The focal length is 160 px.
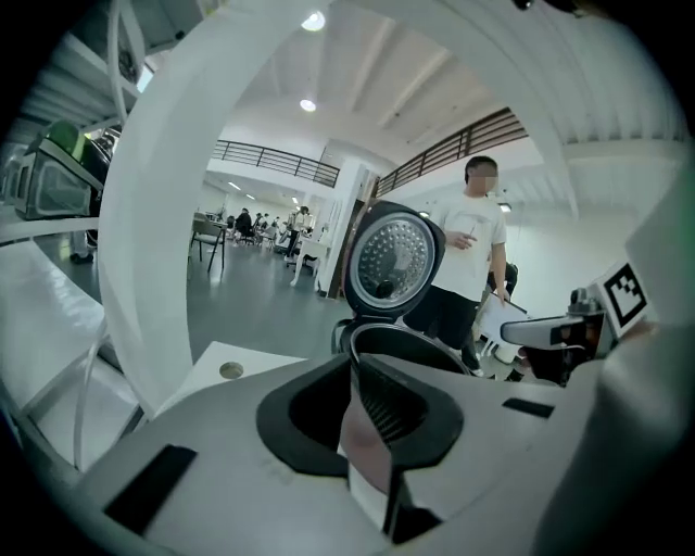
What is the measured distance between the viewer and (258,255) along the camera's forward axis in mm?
3640

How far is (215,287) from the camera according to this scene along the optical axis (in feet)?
5.517

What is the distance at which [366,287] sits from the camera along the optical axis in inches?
14.58

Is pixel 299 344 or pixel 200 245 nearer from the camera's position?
pixel 299 344

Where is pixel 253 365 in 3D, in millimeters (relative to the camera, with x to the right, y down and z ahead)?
(-253, 233, 354)

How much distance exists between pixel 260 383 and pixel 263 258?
12.987 ft

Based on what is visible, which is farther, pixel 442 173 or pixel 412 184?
pixel 412 184

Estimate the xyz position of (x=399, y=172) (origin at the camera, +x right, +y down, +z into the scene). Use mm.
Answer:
(1430, -3124, 4340)

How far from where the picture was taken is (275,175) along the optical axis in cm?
473.0

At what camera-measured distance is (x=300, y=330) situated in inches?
61.01

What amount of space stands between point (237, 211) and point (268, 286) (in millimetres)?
4315

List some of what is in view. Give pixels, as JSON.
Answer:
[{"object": "cooker", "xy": [403, 344]}]

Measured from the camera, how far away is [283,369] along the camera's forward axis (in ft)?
0.255

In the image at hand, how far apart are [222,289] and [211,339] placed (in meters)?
0.928

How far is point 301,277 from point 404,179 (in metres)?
3.704

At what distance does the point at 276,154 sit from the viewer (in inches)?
177.25

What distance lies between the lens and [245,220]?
4509 millimetres
